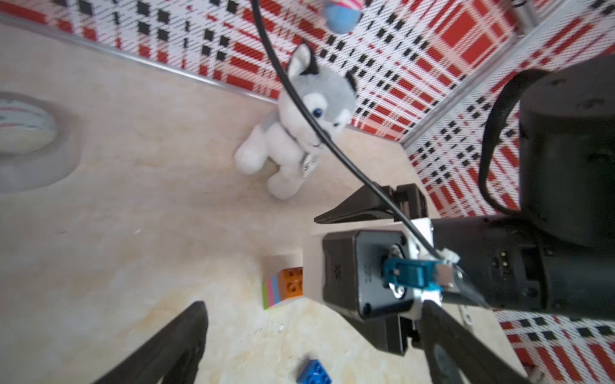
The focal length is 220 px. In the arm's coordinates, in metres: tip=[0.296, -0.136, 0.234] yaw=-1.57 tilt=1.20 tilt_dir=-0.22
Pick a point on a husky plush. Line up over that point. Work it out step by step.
Husky plush: at (282, 139)
Going straight down, the gripper lands at: (213, 350)
Error right in the image ≈ 0.021 m
Error up in the image ≈ 0.255 m
Image right, in the arm's axes = (cos(yaw), sin(yaw)) = (cos(-1.57), sin(-1.57)) = (0.001, -1.000)
Image up, in the arm's axes = (-sin(yaw), cos(yaw)) = (1.000, 0.001)
Move = error right × image right + error up × image up = 0.021 × (0.001, -1.000) + 0.255 × (1.000, 0.001) = (0.255, -0.021) m
New position = tip + move = (0.296, -0.136) + (0.255, -0.021) = (0.551, -0.157) m
Distance to move = √(0.255² + (-0.021)²) = 0.256 m
Lined up before the move (within 0.02 m)? 0.256 ≥ 0.02, so no
